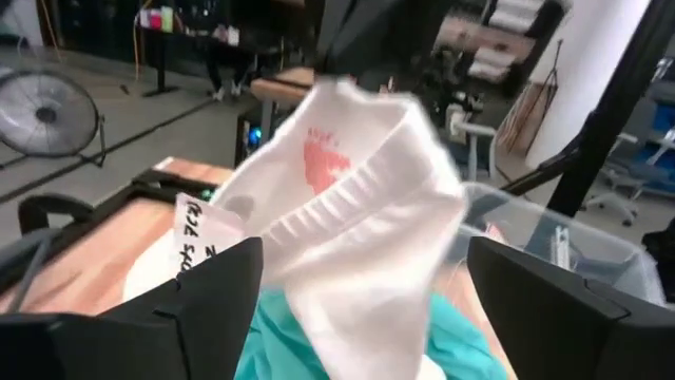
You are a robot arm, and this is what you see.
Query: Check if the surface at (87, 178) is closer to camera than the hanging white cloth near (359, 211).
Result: No
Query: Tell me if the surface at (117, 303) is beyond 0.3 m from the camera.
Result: Yes
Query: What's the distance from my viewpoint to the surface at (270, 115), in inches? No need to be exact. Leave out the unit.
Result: 75
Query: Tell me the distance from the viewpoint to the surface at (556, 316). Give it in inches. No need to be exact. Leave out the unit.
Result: 3
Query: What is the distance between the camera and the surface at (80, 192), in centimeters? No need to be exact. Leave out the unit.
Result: 213
